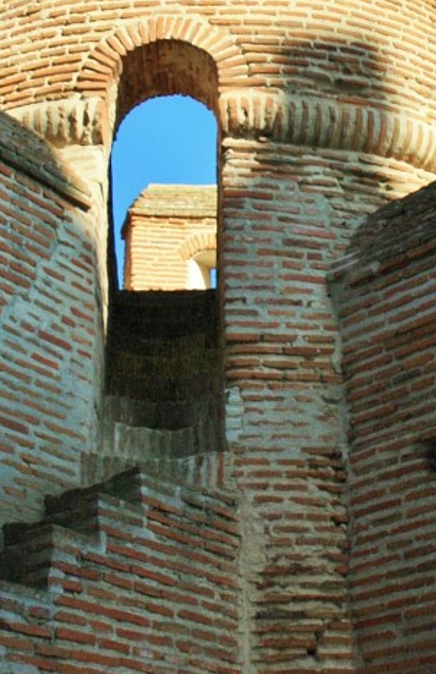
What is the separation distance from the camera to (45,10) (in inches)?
397

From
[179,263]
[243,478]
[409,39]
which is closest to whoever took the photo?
[243,478]

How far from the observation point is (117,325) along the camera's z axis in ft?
35.6

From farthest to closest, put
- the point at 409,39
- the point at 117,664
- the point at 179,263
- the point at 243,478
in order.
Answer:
the point at 179,263 → the point at 409,39 → the point at 243,478 → the point at 117,664

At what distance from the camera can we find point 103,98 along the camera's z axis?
9.65 meters

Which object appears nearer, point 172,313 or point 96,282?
point 96,282

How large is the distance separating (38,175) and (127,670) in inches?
131

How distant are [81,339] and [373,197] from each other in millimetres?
2412

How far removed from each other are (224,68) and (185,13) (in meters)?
0.60

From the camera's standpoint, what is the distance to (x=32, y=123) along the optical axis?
9.59m

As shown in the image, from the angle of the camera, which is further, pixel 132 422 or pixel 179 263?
pixel 179 263

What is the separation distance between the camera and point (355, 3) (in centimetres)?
1022

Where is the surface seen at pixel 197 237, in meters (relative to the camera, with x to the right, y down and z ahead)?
(-0.26, -1.26, 16.67)

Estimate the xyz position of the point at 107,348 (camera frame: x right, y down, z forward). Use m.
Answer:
(-0.86, 0.08, 10.32)

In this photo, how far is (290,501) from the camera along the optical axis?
831 cm

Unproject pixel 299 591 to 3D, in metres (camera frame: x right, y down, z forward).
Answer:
(0.49, 1.51, 8.05)

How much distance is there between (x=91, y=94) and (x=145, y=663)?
170 inches

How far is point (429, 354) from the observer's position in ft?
27.0

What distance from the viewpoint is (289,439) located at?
335 inches

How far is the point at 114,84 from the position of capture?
979cm

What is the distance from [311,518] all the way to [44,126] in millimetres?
3476

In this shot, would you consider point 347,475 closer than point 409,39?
Yes

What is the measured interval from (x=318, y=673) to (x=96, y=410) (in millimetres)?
2201
